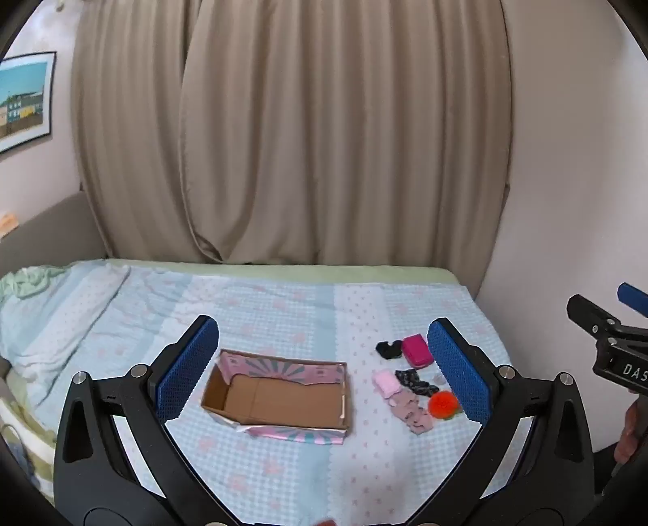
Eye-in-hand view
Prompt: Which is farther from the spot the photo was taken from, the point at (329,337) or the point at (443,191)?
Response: The point at (443,191)

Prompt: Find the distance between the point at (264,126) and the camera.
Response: About 83.0 cm

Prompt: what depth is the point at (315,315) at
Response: About 80.5 cm

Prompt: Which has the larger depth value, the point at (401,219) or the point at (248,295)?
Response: The point at (401,219)

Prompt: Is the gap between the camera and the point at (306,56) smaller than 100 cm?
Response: Yes

